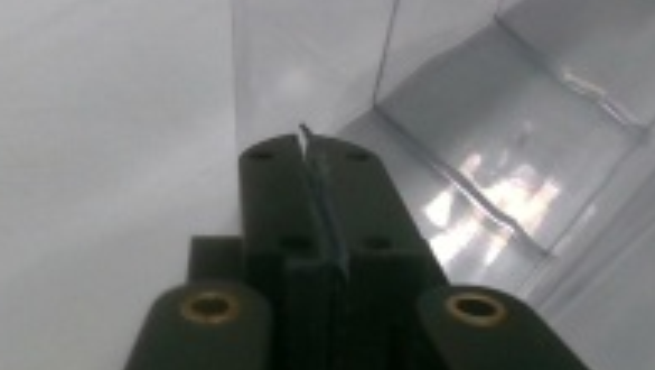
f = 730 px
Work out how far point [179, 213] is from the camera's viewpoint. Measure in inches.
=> roughly 5.9 inches
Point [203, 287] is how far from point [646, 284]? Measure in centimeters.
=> roughly 10.1 centimeters
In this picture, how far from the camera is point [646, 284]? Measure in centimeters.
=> roughly 14.9 centimeters
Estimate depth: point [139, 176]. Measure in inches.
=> roughly 6.1 inches
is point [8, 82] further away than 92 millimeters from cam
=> yes
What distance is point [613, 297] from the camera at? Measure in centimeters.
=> roughly 14.7 centimeters
